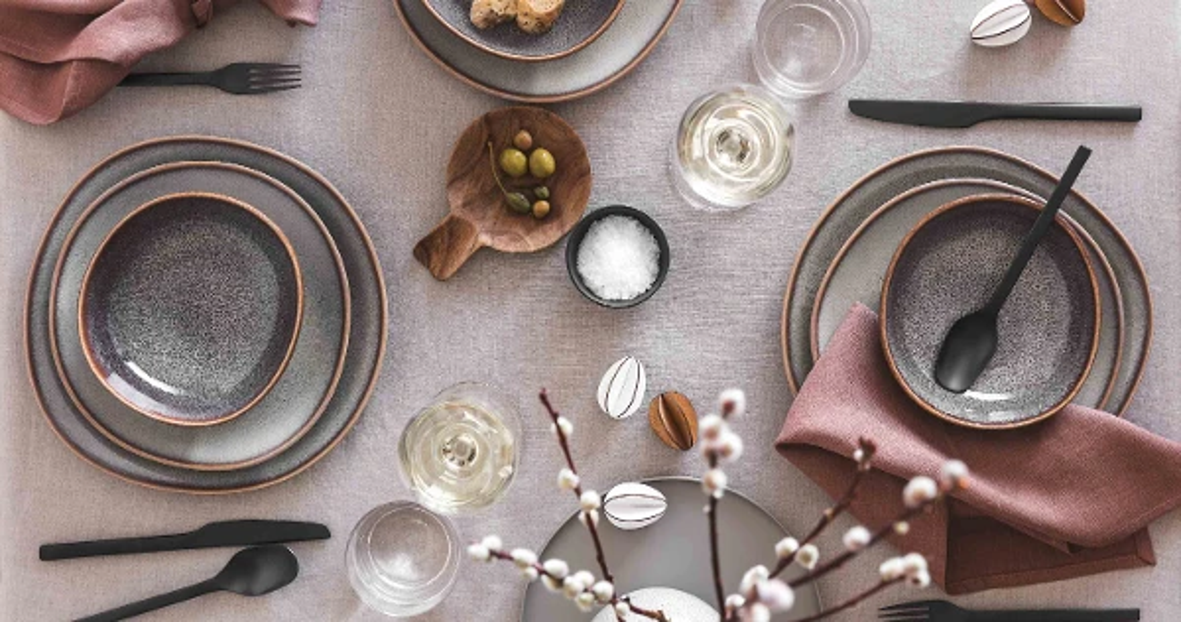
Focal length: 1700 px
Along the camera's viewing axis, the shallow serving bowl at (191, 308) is one hundred twenty-six centimetres out.
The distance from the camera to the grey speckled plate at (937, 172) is one hundred twenty-seven centimetres.
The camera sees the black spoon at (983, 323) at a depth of one hundred twenty-four centimetres.
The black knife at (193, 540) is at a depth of one hundred twenty-seven centimetres.
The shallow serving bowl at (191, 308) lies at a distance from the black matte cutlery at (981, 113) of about sixty-one centimetres.
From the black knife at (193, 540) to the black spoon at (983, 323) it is sixty-one centimetres.
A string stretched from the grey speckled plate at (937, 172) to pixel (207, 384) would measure fifty-seven centimetres.
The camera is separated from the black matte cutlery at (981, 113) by one hundred twenty-eight centimetres.
